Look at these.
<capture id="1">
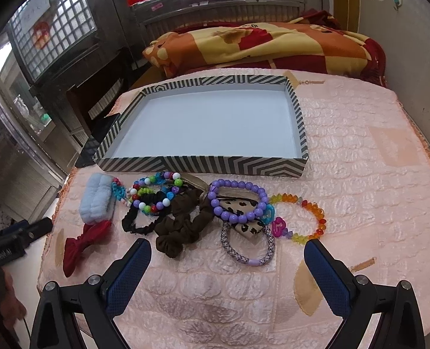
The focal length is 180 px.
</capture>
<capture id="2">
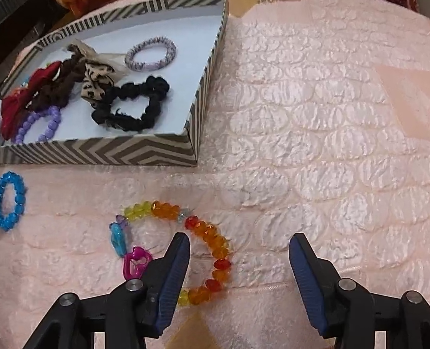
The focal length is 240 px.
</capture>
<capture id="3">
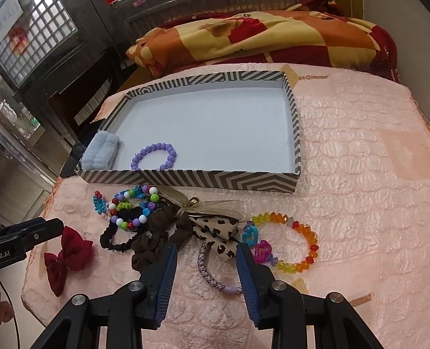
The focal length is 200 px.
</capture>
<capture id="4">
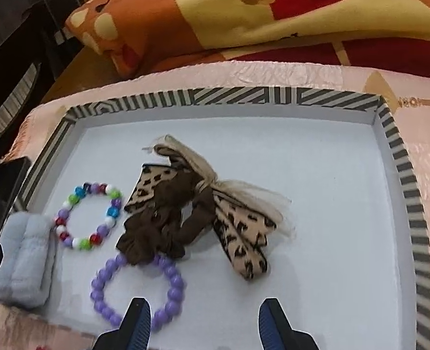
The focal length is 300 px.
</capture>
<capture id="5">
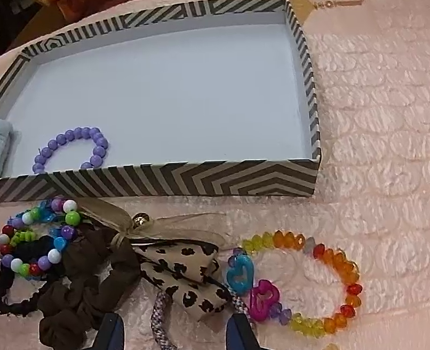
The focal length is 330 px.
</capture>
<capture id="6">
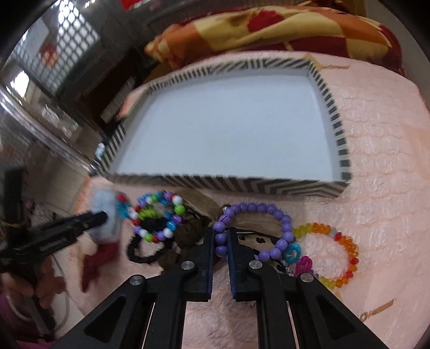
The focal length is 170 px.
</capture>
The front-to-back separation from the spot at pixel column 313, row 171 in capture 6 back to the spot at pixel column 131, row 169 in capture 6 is 92 mm.
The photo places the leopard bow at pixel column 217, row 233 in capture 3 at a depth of 176 mm.
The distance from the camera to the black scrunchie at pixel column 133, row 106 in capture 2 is 192 mm.
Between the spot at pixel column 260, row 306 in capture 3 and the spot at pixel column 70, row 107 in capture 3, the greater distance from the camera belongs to the spot at pixel column 70, row 107 in capture 3.
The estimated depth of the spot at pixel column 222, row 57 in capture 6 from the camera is 259 mm.
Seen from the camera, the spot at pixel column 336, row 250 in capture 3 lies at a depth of 159 mm.
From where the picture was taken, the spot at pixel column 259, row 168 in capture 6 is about 171 mm away.
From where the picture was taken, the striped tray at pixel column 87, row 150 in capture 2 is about 147 mm away.
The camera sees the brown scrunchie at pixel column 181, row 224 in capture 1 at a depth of 193 mm.
